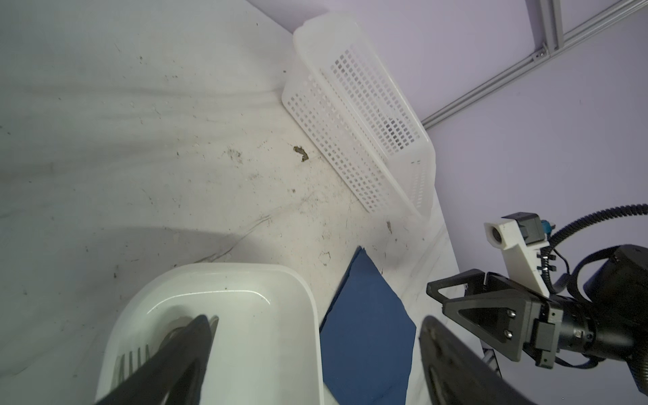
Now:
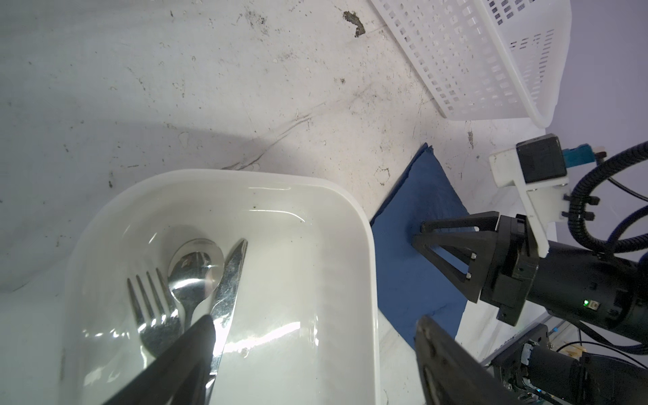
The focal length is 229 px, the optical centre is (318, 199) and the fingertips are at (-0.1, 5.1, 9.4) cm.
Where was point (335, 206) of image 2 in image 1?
[289, 284]
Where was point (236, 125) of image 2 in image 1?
[215, 225]
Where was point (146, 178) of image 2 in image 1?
[157, 276]
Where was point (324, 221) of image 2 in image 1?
[279, 297]
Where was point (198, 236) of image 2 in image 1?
[181, 315]
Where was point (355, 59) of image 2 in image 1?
[302, 176]
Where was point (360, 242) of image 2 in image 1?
[308, 312]
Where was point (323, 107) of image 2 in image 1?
[279, 209]
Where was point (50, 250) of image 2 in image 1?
[55, 334]
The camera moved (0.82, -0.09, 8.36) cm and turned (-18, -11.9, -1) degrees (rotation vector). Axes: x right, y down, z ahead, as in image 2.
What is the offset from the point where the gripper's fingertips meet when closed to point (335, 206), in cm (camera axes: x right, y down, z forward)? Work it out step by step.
Same point in image 1: (289, 284)
Lens distortion: small
Corrected for the turn = (289, 284) rotated by (18, 11.9, 1) degrees = (337, 208)
Parallax in x = 337 − 335 = 2 px, too small to triangulate
Estimated depth ≈ 17.5 cm
Right of the camera = (x − centre x) × depth ÷ focal length = (335 − 318) × 17.5 ÷ 229 = 1.3 cm
Down from the camera = (y − centre y) × depth ÷ focal length = (206 − 199) × 17.5 ÷ 229 = 0.5 cm
From the fingertips = (right, down, depth) − fingertips = (1.3, 0.5, 17.5) − (-0.1, 5.1, 9.4) = (1.4, -4.6, 8.1) cm
Would the fingertips close on that exact spot? no
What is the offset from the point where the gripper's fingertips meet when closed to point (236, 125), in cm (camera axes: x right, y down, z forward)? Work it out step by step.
Same point in image 1: (215, 225)
Lens distortion: small
Corrected for the turn = (215, 225) rotated by (18, 11.9, 1) degrees = (267, 151)
Parallax in x = 267 − 236 = 31 px
Pixels from centre = 267 − 318 = -51 px
Depth = (focal length × move right − pixels from centre × move ahead) ÷ parallax = (229 × 0.82 − (-51) × 8.36) ÷ 31 = (187.78 − (-426.36)) ÷ 31 = 614.14 ÷ 31 = 19.8 cm
Right of the camera ≈ -7.1 cm
Down from the camera ≈ -6.0 cm
From the fingertips = (right, down, depth) − fingertips = (-7.1, -6.0, 19.8) − (-0.1, 5.1, 9.4) = (-7.0, -11.1, 10.4) cm
Would the fingertips close on that exact spot? no
